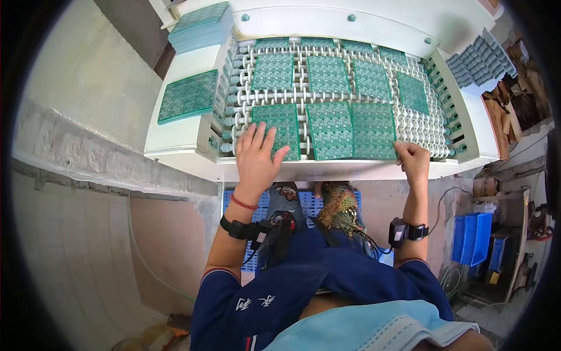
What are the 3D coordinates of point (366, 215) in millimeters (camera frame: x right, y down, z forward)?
(554, 261, 1059)

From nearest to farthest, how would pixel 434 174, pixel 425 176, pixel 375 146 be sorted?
pixel 425 176
pixel 375 146
pixel 434 174

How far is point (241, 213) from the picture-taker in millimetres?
360

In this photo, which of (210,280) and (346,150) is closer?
(210,280)

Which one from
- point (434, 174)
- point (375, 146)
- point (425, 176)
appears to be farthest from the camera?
point (434, 174)

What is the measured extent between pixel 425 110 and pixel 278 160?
0.464m

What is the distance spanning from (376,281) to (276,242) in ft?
0.978

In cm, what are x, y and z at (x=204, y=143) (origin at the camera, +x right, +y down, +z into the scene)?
(-15.4, -6.5, 33.9)

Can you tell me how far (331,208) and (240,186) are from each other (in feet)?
1.288

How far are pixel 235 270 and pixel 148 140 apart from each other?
348 millimetres

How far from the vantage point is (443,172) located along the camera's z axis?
57.4cm

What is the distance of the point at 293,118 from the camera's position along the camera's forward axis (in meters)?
0.396

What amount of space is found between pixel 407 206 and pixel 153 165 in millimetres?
883

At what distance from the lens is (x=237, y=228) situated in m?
0.357

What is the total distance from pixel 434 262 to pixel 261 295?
184.9 centimetres

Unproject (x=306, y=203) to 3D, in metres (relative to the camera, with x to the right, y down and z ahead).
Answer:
(0.183, 0.197, 1.277)

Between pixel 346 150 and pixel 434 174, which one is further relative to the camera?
pixel 434 174

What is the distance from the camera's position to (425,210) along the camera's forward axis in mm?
291

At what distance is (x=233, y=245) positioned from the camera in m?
0.356

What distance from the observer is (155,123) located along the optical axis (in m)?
0.315

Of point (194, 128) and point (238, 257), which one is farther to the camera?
point (238, 257)

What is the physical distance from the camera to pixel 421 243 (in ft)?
0.979

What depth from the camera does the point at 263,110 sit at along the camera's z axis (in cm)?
40.4
